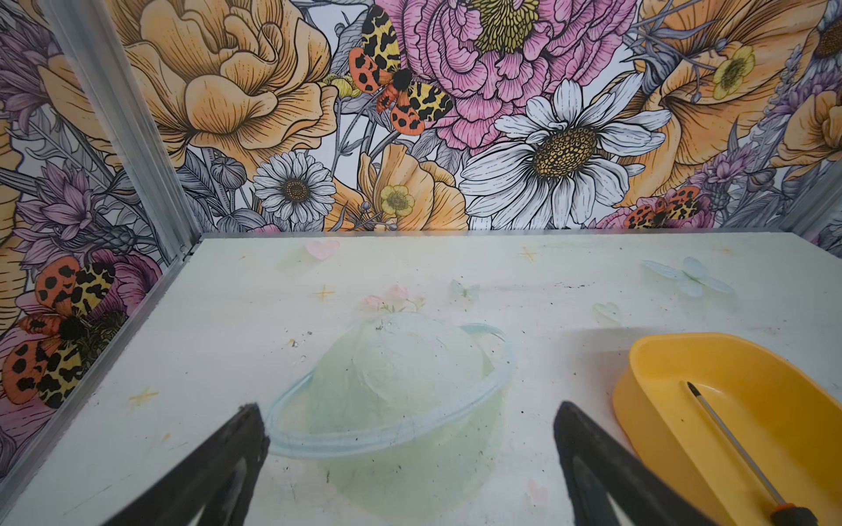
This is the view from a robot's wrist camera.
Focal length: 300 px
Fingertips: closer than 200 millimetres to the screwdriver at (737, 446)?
no
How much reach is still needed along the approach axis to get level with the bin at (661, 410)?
3.6 inches
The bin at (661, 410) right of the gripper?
yes
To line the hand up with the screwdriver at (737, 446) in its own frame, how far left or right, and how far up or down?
right 12.0 inches / down 7.3 inches
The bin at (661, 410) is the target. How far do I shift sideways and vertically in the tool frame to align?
right 7.6 inches / down 4.6 inches
